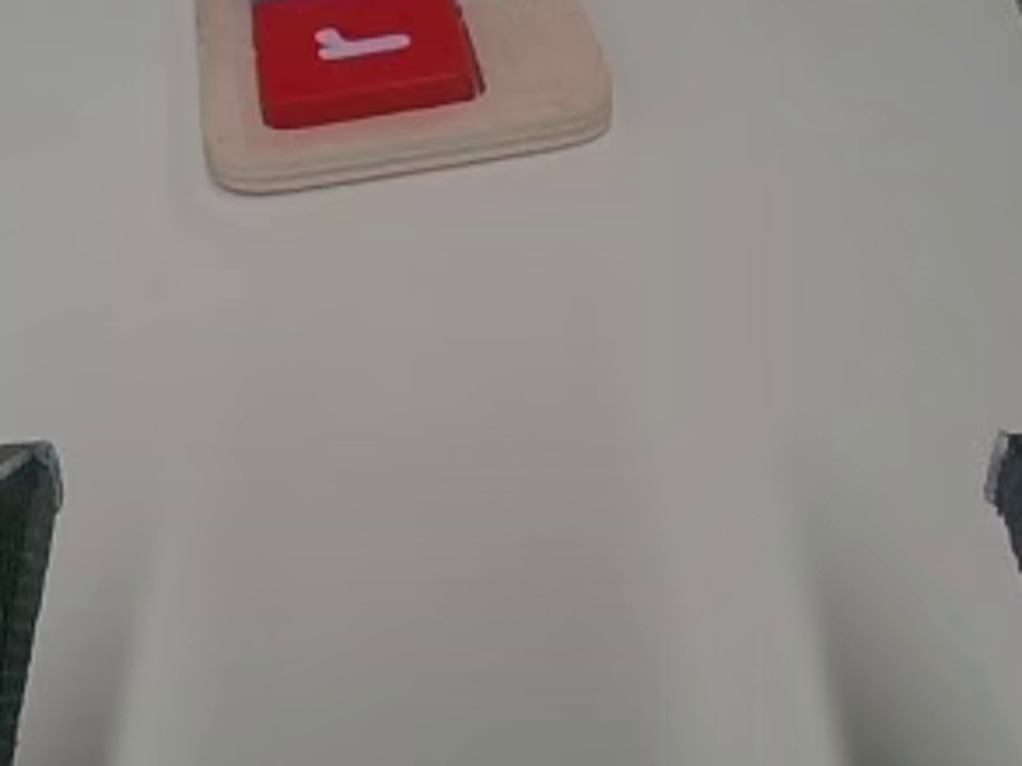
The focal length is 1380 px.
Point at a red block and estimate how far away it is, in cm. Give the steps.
Position in the image: (379, 47)
Edge pixels: (255, 66), (463, 35)
Size in the image = √((463 − 255)² + (66 − 35)²) = 210 px
True size ≈ 3.3 cm
Distance from the camera = focal length × true size / size in the image = 1380 × 3.3 / 210 = 21.7 cm
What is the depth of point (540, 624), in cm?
15.5
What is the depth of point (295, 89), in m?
0.214
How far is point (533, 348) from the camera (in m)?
0.183
